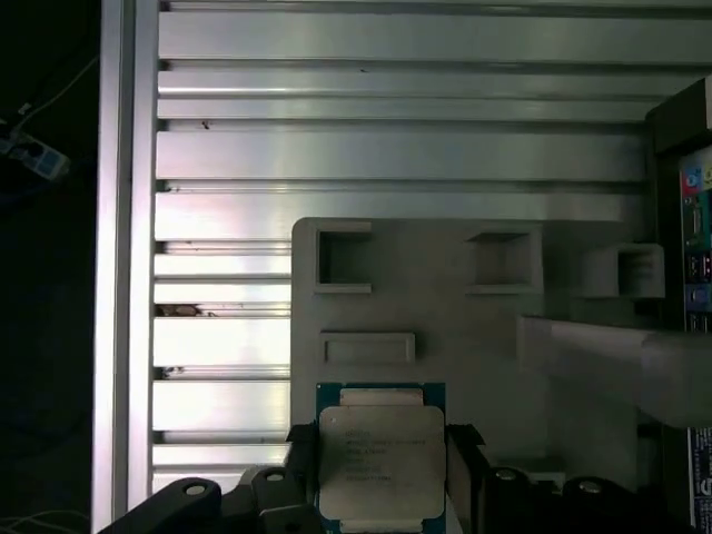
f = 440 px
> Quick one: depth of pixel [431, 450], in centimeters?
14.3 centimeters
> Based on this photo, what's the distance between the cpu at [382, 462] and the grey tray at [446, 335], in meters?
0.141 meters
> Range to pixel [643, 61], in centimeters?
29.0 centimeters
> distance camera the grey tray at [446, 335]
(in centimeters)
27.3 centimeters
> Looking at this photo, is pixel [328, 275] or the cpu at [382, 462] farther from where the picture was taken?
Pixel [328, 275]
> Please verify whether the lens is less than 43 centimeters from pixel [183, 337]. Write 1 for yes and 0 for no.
1
